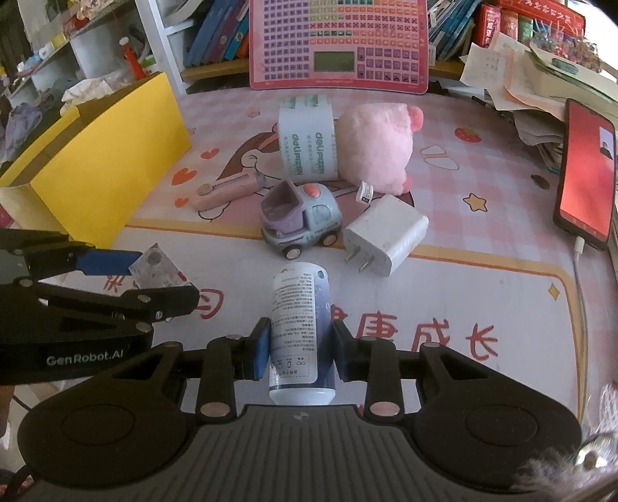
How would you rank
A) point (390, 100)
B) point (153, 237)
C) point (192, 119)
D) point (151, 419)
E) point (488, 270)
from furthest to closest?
point (192, 119) → point (390, 100) → point (153, 237) → point (488, 270) → point (151, 419)

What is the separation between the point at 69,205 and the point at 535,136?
1.656 feet

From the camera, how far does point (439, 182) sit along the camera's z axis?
254 millimetres

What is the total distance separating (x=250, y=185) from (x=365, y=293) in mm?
149

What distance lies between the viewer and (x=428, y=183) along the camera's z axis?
253 millimetres

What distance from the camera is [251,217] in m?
0.255

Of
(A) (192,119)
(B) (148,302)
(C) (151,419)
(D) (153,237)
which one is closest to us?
(C) (151,419)

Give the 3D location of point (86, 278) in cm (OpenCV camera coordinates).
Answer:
(-22.2, 2.3, 24.1)

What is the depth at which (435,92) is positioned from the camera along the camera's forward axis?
0.393 m

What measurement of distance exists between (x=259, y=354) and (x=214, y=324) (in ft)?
0.349

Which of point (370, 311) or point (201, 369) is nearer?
point (201, 369)

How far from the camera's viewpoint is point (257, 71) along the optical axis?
17.35 inches

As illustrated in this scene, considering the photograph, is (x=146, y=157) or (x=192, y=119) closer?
(x=146, y=157)

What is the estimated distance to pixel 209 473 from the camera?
38 mm

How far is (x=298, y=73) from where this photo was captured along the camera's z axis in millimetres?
426

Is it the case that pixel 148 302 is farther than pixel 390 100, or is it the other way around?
pixel 390 100

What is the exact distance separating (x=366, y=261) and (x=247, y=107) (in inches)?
13.82

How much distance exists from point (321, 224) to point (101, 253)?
15.6 cm

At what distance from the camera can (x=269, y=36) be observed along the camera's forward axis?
0.401 m

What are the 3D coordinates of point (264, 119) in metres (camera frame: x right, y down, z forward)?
(-0.050, -0.196, 0.377)

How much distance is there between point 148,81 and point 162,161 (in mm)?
104

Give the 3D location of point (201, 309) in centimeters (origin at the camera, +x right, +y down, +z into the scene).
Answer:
(-7.3, 3.8, 20.4)

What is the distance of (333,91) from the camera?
16.27 inches
